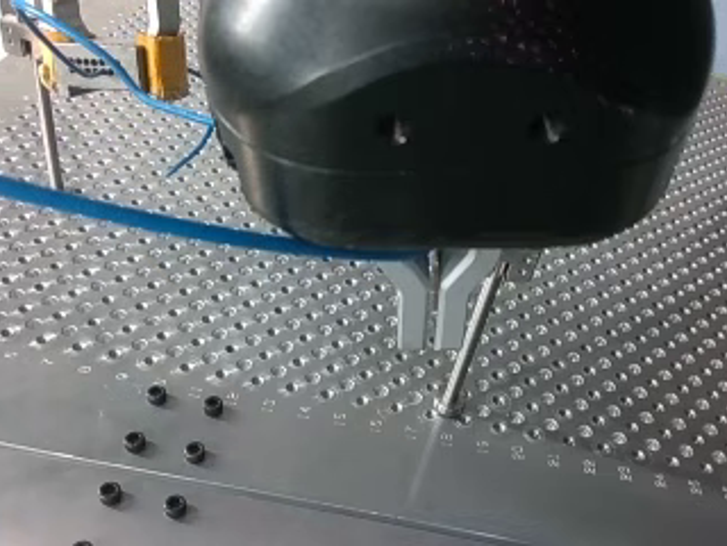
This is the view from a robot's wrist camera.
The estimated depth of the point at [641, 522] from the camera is 356 mm.
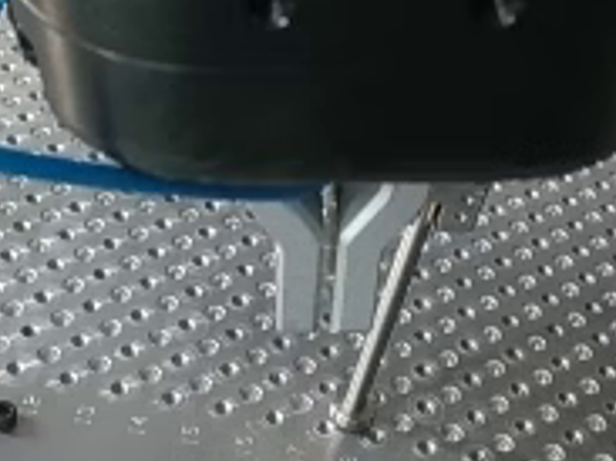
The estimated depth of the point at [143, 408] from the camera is 381 mm.
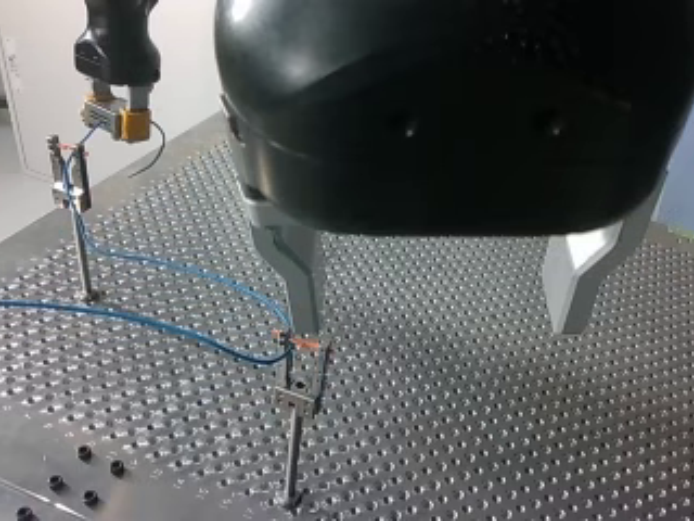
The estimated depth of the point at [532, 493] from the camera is 530 mm.
